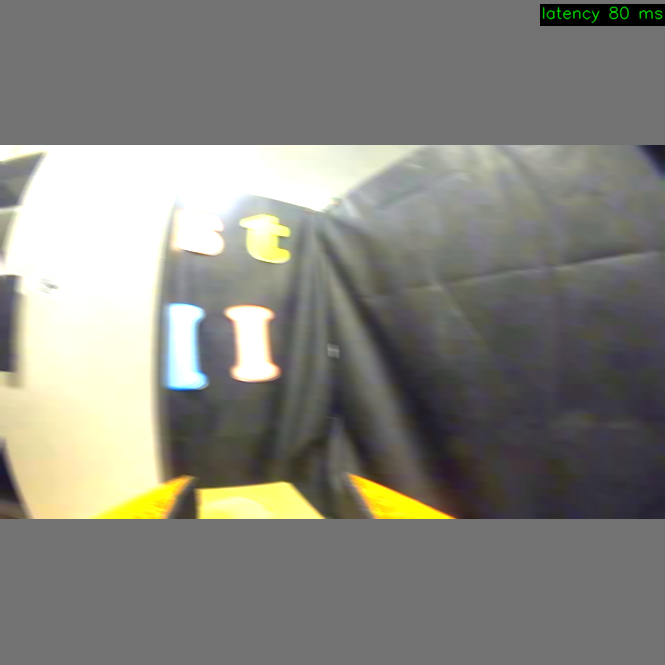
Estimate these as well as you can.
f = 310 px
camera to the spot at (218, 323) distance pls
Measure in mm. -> The distance between the camera and the spot at (218, 323) comes out to 993 mm.
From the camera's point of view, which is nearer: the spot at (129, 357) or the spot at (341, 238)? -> The spot at (129, 357) and the spot at (341, 238) differ in depth, and the closer of them is the spot at (129, 357).
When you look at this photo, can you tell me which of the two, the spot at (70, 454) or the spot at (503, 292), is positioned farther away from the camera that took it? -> Depth comparison of the spot at (70, 454) and the spot at (503, 292): the farther is the spot at (503, 292).
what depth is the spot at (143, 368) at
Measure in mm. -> From the look of it, the spot at (143, 368) is 351 mm from the camera.
